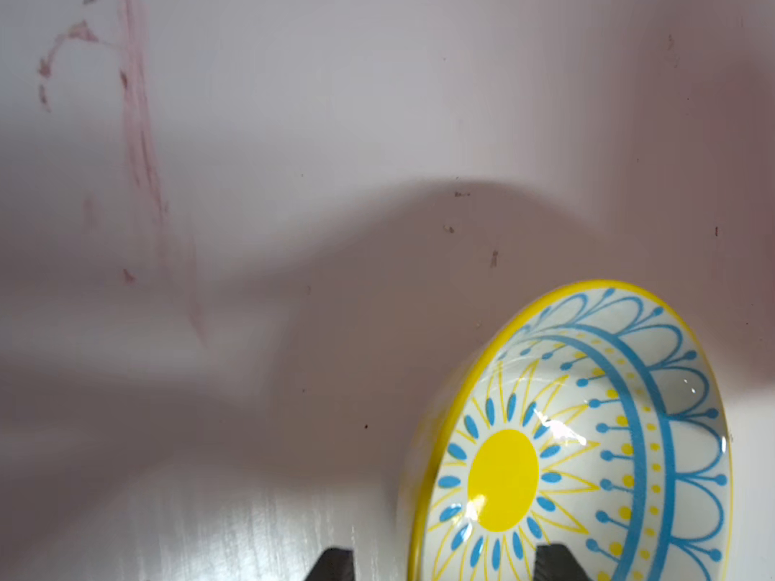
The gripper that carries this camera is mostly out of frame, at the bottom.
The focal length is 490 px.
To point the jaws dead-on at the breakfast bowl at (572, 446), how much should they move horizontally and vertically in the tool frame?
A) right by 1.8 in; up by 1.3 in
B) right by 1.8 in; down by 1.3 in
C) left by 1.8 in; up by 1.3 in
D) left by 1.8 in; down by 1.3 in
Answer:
B
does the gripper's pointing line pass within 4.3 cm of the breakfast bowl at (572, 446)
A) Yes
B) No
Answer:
B
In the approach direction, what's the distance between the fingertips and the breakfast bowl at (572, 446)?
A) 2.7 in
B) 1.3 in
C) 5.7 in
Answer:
A
